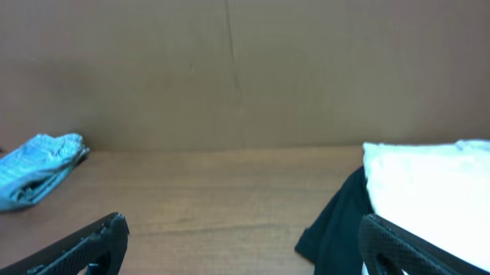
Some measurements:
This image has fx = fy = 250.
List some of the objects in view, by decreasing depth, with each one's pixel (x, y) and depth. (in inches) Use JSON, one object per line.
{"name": "blue denim cloth", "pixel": [30, 173], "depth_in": 23.0}
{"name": "white cloth", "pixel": [439, 194], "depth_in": 14.2}
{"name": "black cloth", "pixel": [331, 243], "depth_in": 14.0}

